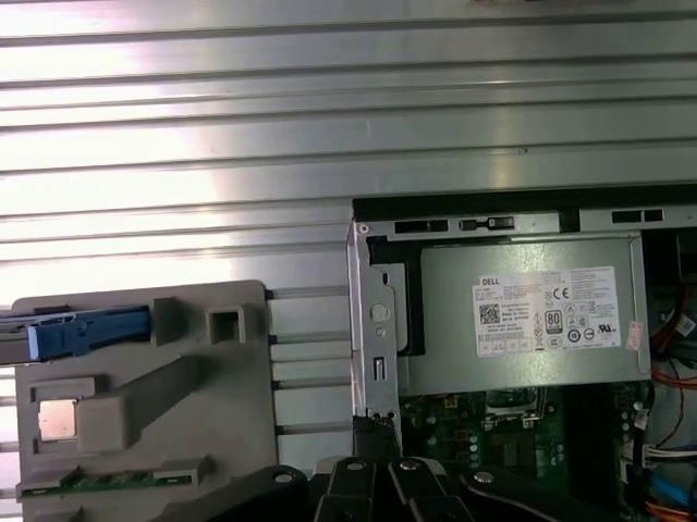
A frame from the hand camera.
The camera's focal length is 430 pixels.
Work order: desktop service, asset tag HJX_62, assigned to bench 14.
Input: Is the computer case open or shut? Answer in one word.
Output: Open
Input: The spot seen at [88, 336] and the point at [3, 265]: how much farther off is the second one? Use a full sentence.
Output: From the camera, the point at [3, 265] is more distant than the spot seen at [88, 336] by 5 inches.
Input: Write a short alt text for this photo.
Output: A desktop computer with its insides exposed sits beside a grey parts holder on a ridged metal surface.
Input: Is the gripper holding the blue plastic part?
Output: No, the blue plastic part is resting on the grey holder, away from the gripper.
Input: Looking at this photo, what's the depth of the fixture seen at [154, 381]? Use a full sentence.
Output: The camera is separated from the fixture seen at [154, 381] by 11 inches.
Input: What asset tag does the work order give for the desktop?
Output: The asset tag is HJX_62.
